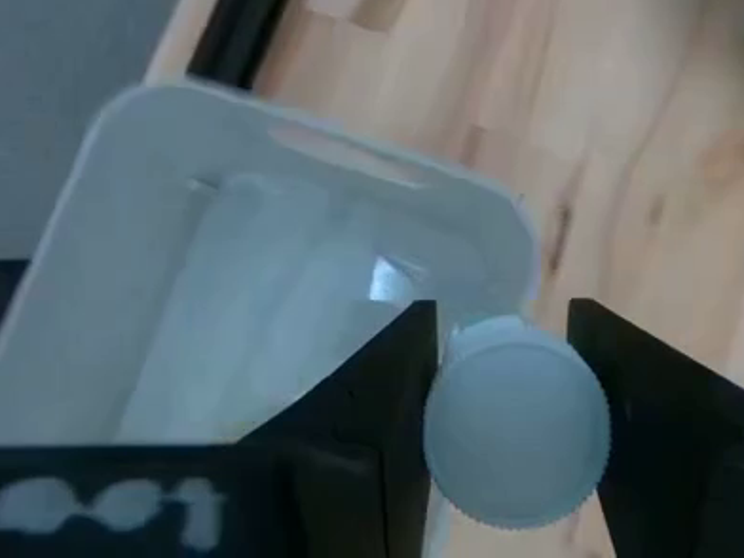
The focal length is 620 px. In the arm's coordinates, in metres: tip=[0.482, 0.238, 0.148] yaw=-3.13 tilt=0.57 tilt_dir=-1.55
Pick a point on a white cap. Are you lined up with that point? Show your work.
White cap: at (519, 426)
Where the gripper would land: (511, 329)
Error right in the image ≈ -0.001 m
Error up in the image ≈ -0.014 m
Image right, in the arm's axes = (cos(yaw), sin(yaw)) = (cos(-3.13), sin(-3.13)) = (-1.000, -0.012)
Image up, in the arm's axes = (-sin(yaw), cos(yaw)) = (0.012, -1.000)
Move = error right × image right + error up × image up = -0.001 × (-1.000, -0.012) + (-0.014) × (0.012, -1.000) = (0.001, 0.014) m
New position = tip + move = (0.482, 0.238) + (0.001, 0.014) = (0.483, 0.252) m
Distance to move = √(0.001² + 0.014²) = 0.014 m
Lined up (within 0.02 m)? 0.014 < 0.02, so yes
